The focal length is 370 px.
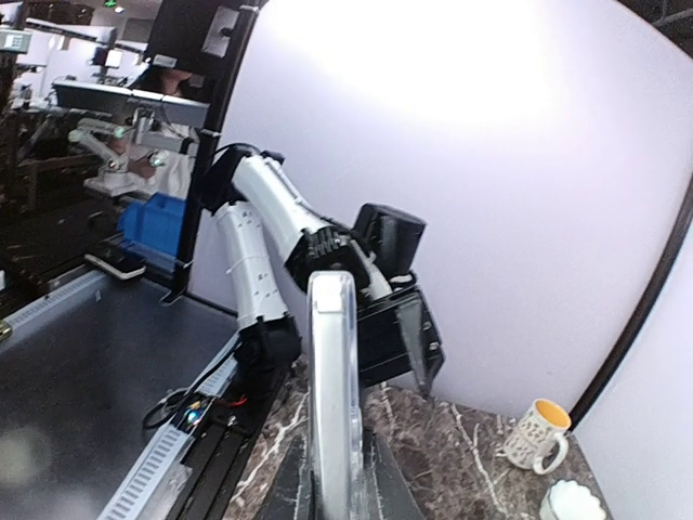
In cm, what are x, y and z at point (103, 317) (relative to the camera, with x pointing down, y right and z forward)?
(10.7, -43.7, 59.8)

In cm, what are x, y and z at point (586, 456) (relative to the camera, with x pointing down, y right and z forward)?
(47.0, 60.1, 66.5)

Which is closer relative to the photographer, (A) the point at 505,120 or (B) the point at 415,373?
(B) the point at 415,373

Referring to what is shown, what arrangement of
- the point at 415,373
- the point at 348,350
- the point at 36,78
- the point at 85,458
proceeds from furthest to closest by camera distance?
the point at 36,78
the point at 85,458
the point at 415,373
the point at 348,350

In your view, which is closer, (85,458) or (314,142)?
(85,458)

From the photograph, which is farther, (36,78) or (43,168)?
(43,168)

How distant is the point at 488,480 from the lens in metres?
0.534

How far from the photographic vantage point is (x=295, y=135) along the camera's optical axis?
26.06 inches

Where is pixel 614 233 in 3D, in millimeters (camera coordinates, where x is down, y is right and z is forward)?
(-59, 595, 638)

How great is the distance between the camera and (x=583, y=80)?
1.834 ft

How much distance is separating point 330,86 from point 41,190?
11.298 feet

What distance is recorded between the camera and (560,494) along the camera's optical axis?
1.572 ft

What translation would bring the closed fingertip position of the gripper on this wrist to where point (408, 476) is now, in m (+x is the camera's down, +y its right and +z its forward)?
(0.287, 0.114, 0.417)

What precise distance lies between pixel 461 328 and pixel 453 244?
7.24 inches

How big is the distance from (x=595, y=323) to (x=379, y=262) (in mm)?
662

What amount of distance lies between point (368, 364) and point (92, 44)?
13.666 ft

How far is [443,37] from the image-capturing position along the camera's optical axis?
0.574 meters

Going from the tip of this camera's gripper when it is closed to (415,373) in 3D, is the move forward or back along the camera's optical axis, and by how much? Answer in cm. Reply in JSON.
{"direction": "forward", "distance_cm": 19.0}

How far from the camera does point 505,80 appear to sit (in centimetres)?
58.4

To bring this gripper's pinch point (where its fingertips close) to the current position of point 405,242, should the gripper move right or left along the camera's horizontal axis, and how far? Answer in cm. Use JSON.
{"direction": "right", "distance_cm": 6.7}

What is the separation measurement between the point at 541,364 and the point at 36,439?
953 mm

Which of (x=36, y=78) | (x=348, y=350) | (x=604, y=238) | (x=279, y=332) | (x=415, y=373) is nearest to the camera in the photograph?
(x=348, y=350)

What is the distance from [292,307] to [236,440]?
1.087 ft

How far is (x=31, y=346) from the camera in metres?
0.455

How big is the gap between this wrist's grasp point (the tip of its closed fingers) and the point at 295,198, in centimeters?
41.1

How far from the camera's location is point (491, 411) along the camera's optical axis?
0.790 m

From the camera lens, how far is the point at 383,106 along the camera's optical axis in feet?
2.060
